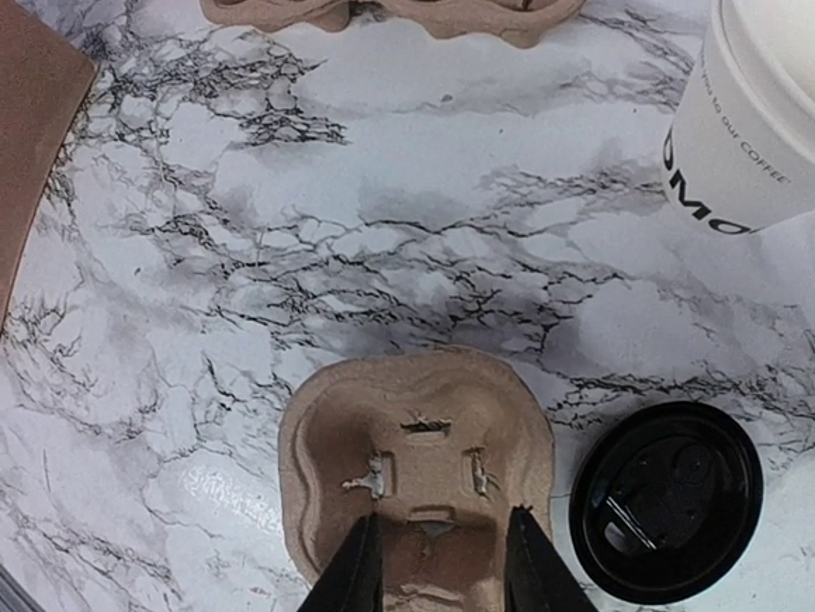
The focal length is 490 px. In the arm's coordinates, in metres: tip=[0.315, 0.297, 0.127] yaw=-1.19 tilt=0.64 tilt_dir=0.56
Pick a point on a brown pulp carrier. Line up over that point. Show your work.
Brown pulp carrier: at (416, 472)
Going straight down, the gripper lands at: (473, 456)
Gap right in the picture: about -0.026 m
Gap up in the picture: about -0.008 m
Picture right, in the arm's axes = (cos(yaw), sin(yaw)) = (cos(-1.19), sin(-1.19)) = (0.372, -0.928)
Picture up, in the arm's axes = (-sin(yaw), cos(yaw)) = (0.928, 0.372)
Move = gap right * picture right + gap up * picture up = -0.026 * (0.372, -0.928) + (-0.008) * (0.928, 0.372) = (-0.017, 0.021) m
New position = tip + move = (0.315, 0.297) + (-0.017, 0.021) = (0.298, 0.318) m
Length of the move = sqrt((-0.017)^2 + 0.021^2) = 0.027 m
Lined up to begin with (within 0.02 m)? 0.027 >= 0.02, so no
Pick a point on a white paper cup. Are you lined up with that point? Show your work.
White paper cup: at (766, 127)
Going straight down, the gripper lands at: (473, 456)
Gap right in the picture: about 0.091 m
Gap up in the picture: about 0.097 m
Picture right, in the arm's axes = (cos(yaw), sin(yaw)) = (cos(-1.19), sin(-1.19)) = (0.372, -0.928)
Picture up, in the arm's axes = (-sin(yaw), cos(yaw)) = (0.928, 0.372)
Move = gap right * picture right + gap up * picture up = 0.091 * (0.372, -0.928) + 0.097 * (0.928, 0.372) = (0.124, -0.048) m
New position = tip + move = (0.315, 0.297) + (0.124, -0.048) = (0.439, 0.249) m
Length of the move = sqrt(0.124^2 + (-0.048)^2) = 0.133 m
Lined up (within 0.02 m)? 0.133 >= 0.02, so no
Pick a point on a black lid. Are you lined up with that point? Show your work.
Black lid: at (665, 501)
Going straight down, the gripper lands at: (473, 456)
Gap right in the picture: about 0.087 m
Gap up in the picture: about -0.026 m
Picture right, in the arm's axes = (cos(yaw), sin(yaw)) = (cos(-1.19), sin(-1.19)) = (0.372, -0.928)
Picture up, in the arm's axes = (-sin(yaw), cos(yaw)) = (0.928, 0.372)
Move = gap right * picture right + gap up * picture up = 0.087 * (0.372, -0.928) + (-0.026) * (0.928, 0.372) = (0.008, -0.090) m
New position = tip + move = (0.315, 0.297) + (0.008, -0.090) = (0.323, 0.207) m
Length of the move = sqrt(0.008^2 + (-0.090)^2) = 0.090 m
Lined up (within 0.02 m)? 0.090 >= 0.02, so no
